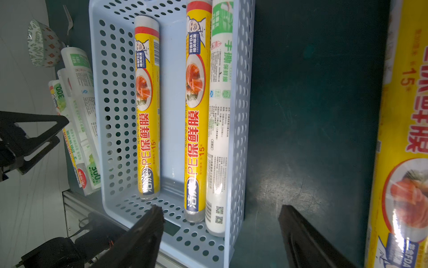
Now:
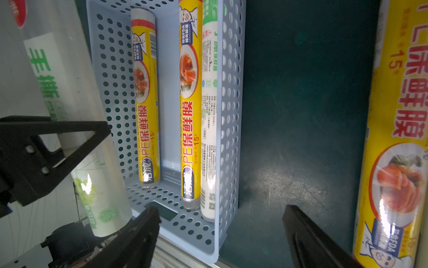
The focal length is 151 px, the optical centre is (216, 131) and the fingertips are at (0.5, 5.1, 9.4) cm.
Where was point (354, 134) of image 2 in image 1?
[362, 147]
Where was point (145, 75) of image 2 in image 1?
[147, 83]
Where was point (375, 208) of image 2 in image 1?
[389, 222]
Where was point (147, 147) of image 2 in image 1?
[148, 156]
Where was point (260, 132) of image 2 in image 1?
[267, 143]
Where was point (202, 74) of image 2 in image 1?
[210, 84]
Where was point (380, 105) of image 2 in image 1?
[392, 120]
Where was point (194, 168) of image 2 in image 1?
[199, 180]
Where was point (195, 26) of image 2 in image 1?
[203, 36]
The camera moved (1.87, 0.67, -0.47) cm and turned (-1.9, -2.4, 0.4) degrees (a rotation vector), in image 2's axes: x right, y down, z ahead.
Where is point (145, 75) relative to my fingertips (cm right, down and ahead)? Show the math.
Same point in image 1: (147, 83)
Lens distortion: small
Without the rotation = (147, 83) rotated by (1.9, 2.4, -0.4) degrees = (153, 79)
Shift in x = 153 - 145 = 8 px, too small to triangulate
Estimated depth ≈ 26.6 cm
Right of the camera ≈ -12.6 cm
Down from the camera ≈ -9.2 cm
From the fingertips = (right, down, depth) - fingertips = (-12.6, -9.2, 26.6) - (0.5, 5.1, 9.4) = (-13.1, -14.3, 17.2) cm
Would the fingertips close on that exact spot? no
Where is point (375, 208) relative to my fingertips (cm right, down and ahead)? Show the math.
Same point in image 1: (389, 222)
Lens distortion: small
Without the rotation = (389, 222) rotated by (1.9, 2.4, -0.4) degrees = (401, 218)
Shift in x = 401 - 375 = 26 px
Pixels from centre = 401 - 216 = 185 px
Depth = (focal length × move right - pixels from centre × move ahead) / shift = (151 × 1.87 - 185 × (-0.47)) / 26 = (282.37 - (-86.95)) / 26 = 369.32 / 26 = 14.2 cm
Right of the camera ≈ 15.1 cm
Down from the camera ≈ 6.8 cm
From the fingertips = (right, down, depth) - fingertips = (15.1, 6.8, 14.2) - (0.5, 5.1, 9.4) = (14.6, 1.7, 4.8) cm
Would the fingertips close on that exact spot? no
